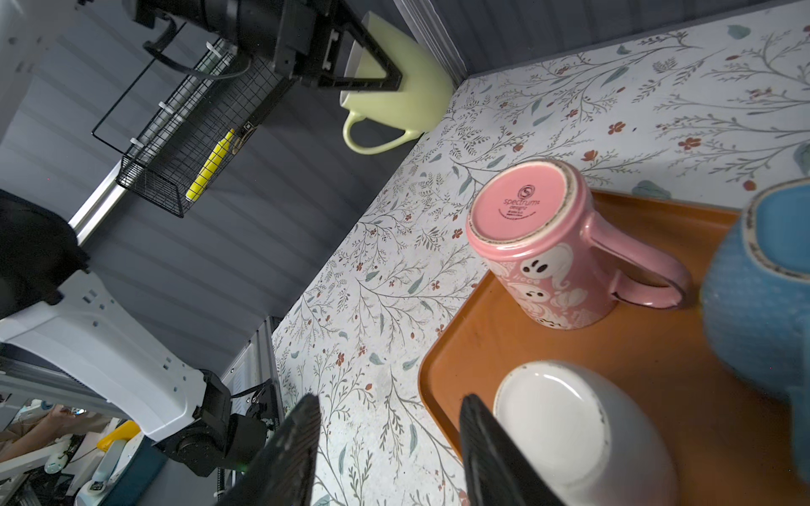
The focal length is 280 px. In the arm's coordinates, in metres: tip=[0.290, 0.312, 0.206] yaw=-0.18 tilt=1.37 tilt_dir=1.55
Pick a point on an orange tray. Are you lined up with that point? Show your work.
Orange tray: at (724, 427)
Spot straight below the gripper: (561, 498)
Offset right in the image ≈ 0.103 m
Offset up in the image ≈ 0.019 m
Image right, in the arm's axes = (cos(yaw), sin(yaw)) = (cos(-0.18), sin(-0.18)) = (0.984, -0.179)
Image up, in the arm's axes = (-sin(yaw), cos(yaw)) = (0.179, 0.984)
Move = offset right × image right + offset up × image up = 0.103 × (0.984, -0.179) + 0.019 × (0.179, 0.984) = (0.105, 0.000) m
Target = tip + move = (0.290, 0.312) + (0.105, 0.000) = (0.395, 0.312) m
Distance to move = √(0.105² + 0.000²) = 0.105 m
Lined up (within 0.02 m)? 0.105 ≥ 0.02, so no
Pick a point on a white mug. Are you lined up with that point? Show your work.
White mug: at (578, 427)
Spot straight below the gripper: (561, 498)
Offset right in the image ≈ 0.041 m
Offset up in the image ≈ 0.008 m
Image right, in the arm's axes = (cos(yaw), sin(yaw)) = (cos(-0.18), sin(-0.18)) = (0.984, -0.179)
Image up, in the arm's axes = (-sin(yaw), cos(yaw)) = (0.179, 0.984)
Move = offset right × image right + offset up × image up = 0.041 × (0.984, -0.179) + 0.008 × (0.179, 0.984) = (0.042, 0.001) m
Target = tip + move = (0.290, 0.312) + (0.042, 0.001) = (0.332, 0.313) m
Distance to move = √(0.042² + 0.001²) = 0.042 m
Lined up (within 0.02 m)? 0.042 ≥ 0.02, so no
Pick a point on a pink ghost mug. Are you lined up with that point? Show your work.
Pink ghost mug: at (535, 227)
Spot straight below the gripper: (561, 498)
Offset right in the image ≈ 0.069 m (measured in the arm's xy plane; from this camera angle, the point appears left of the landing spot)
Offset up in the image ≈ 0.109 m
Image right, in the arm's axes = (cos(yaw), sin(yaw)) = (cos(-0.18), sin(-0.18)) = (0.984, -0.179)
Image up, in the arm's axes = (-sin(yaw), cos(yaw)) = (0.179, 0.984)
Move = offset right × image right + offset up × image up = 0.069 × (0.984, -0.179) + 0.109 × (0.179, 0.984) = (0.087, 0.095) m
Target = tip + move = (0.290, 0.312) + (0.087, 0.095) = (0.377, 0.407) m
Distance to move = √(0.087² + 0.095²) = 0.129 m
Lined up (within 0.02 m)? 0.129 ≥ 0.02, so no
